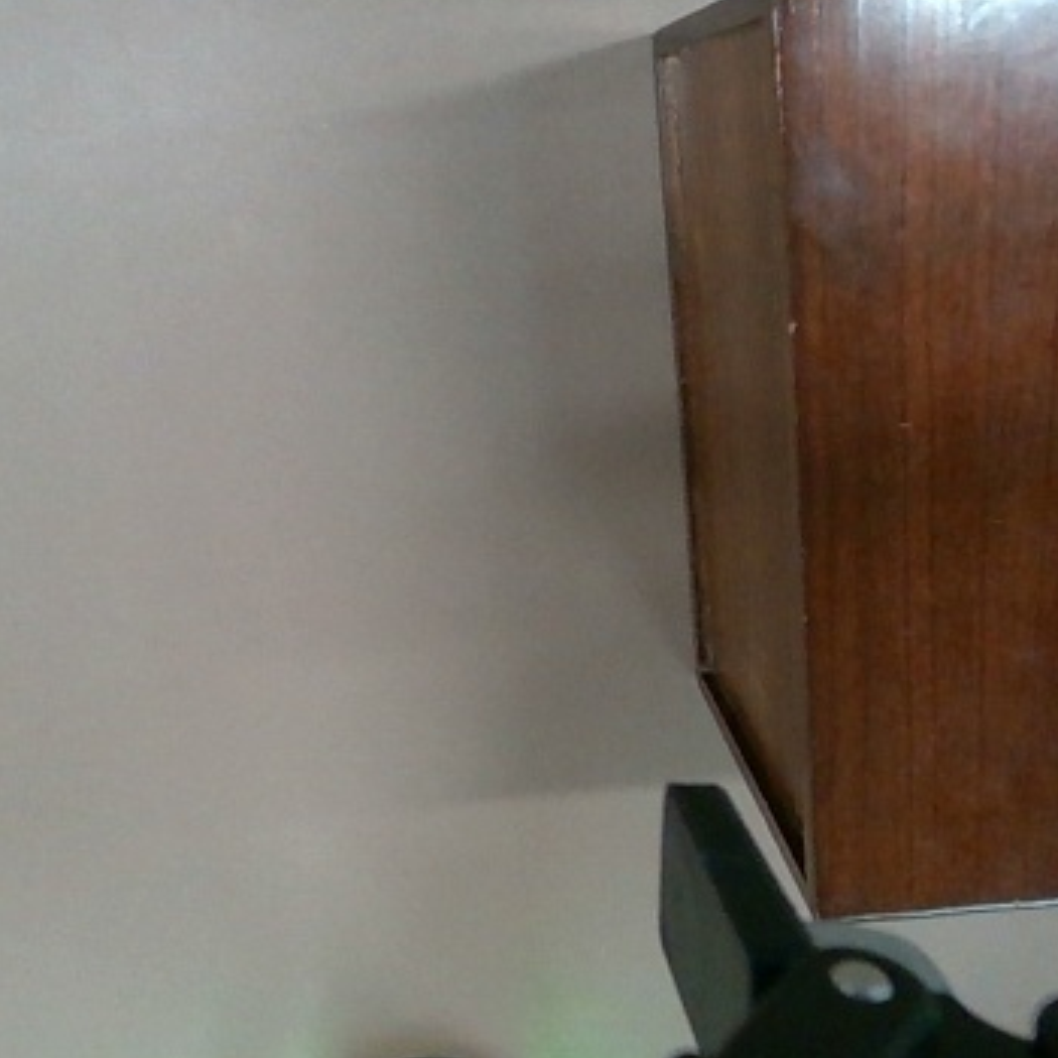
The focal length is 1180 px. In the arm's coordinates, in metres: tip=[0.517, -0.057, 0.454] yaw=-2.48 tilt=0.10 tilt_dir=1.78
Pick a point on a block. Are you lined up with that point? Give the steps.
Block: at (1008, 207)
Going straight down, the gripper lands at: (410, 363)
Gap right in the image: about 0.204 m
Gap up in the image: about 0.081 m
Image right, in the arm's axes = (cos(yaw), sin(yaw)) = (cos(-2.48), sin(-2.48)) = (-0.789, -0.614)
Image up, in the arm's axes = (-sin(yaw), cos(yaw)) = (0.614, -0.789)
Move = gap right * image right + gap up * image up = 0.204 * (-0.789, -0.614) + 0.081 * (0.614, -0.789) = (-0.111, -0.189) m
Target = tip + move = (0.517, -0.057) + (-0.111, -0.189) = (0.406, -0.246) m
Length of the move = sqrt((-0.111)^2 + (-0.189)^2) = 0.219 m
Lined up (within 0.02 m)? 0.219 >= 0.02, so no
